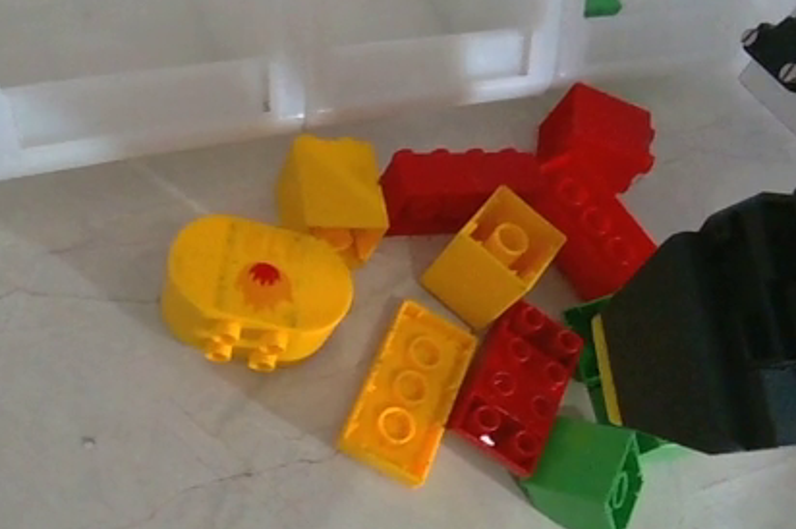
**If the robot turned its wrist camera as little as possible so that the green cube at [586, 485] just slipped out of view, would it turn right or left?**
left

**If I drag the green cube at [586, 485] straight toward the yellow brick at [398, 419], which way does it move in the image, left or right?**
left

